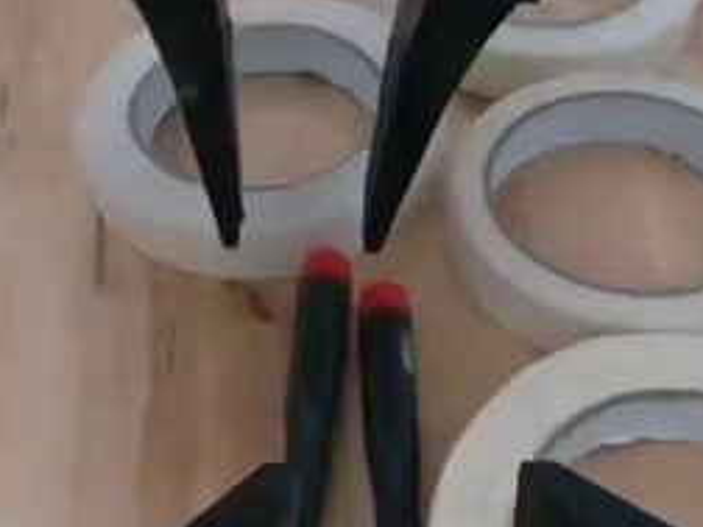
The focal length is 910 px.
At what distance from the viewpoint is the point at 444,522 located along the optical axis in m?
0.189

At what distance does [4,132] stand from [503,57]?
6.61 inches

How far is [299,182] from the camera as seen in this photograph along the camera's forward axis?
26.0 centimetres

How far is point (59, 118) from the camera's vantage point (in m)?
0.313

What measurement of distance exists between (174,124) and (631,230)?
152 mm

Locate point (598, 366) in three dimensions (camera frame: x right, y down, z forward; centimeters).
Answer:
(5.8, 2.5, 21.3)

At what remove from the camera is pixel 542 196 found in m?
0.276

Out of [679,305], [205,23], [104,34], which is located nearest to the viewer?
[205,23]

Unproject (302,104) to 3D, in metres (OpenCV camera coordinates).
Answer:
(-0.017, -0.053, 0.311)

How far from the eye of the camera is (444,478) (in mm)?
196

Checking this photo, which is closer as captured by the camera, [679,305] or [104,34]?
[679,305]

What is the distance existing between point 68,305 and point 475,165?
0.403 feet

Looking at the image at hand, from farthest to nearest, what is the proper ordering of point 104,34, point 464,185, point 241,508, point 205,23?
point 104,34, point 464,185, point 205,23, point 241,508

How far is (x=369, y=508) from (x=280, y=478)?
0.119 m

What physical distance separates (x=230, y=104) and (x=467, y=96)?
117mm

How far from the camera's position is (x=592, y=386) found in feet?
0.688

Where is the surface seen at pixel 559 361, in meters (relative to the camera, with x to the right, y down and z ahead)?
(0.049, 0.024, 0.215)

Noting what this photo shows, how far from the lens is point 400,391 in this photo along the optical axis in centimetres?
22.0

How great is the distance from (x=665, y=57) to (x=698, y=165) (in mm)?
46

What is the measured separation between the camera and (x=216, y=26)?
19.7 centimetres

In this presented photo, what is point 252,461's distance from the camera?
0.221 m

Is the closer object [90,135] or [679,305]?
[679,305]

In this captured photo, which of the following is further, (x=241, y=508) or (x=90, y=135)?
(x=90, y=135)
